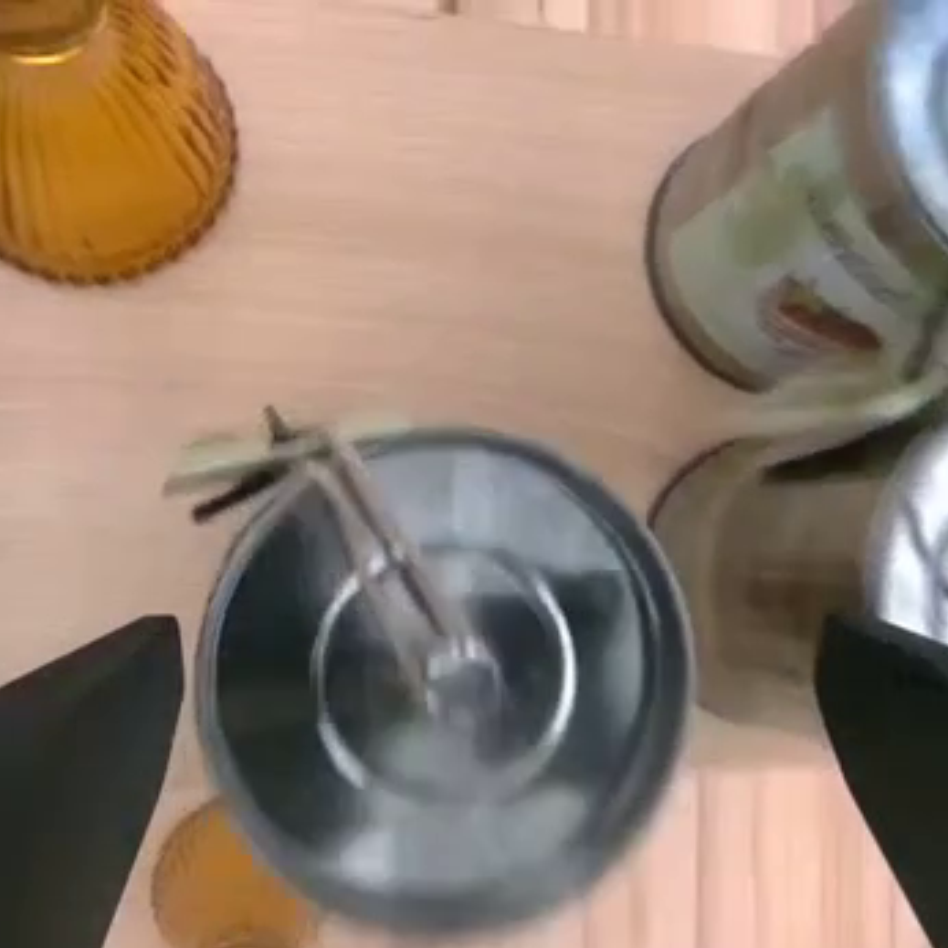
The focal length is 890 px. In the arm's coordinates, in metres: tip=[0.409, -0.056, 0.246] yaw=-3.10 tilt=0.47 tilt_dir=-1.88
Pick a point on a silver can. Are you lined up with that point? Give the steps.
Silver can: at (450, 672)
Where the gripper would land: (462, 635)
Offset right in the picture ≈ -0.001 m
Offset up in the picture ≈ -0.005 m
Picture right, in the arm's axes = (cos(yaw), sin(yaw)) = (cos(-3.10), sin(-3.10)) = (-0.999, -0.042)
Picture up, in the arm's axes = (-sin(yaw), cos(yaw)) = (0.042, -0.999)
Move = offset right × picture right + offset up × picture up = -0.001 × (-0.999, -0.042) + (-0.005) × (0.042, -0.999) = (0.001, 0.005) m
New position = tip + move = (0.409, -0.056) + (0.001, 0.005) = (0.410, -0.051) m
Length of the move = √(0.001² + 0.005²) = 0.005 m
Lined up (within 0.02 m)? 0.005 < 0.02, so yes
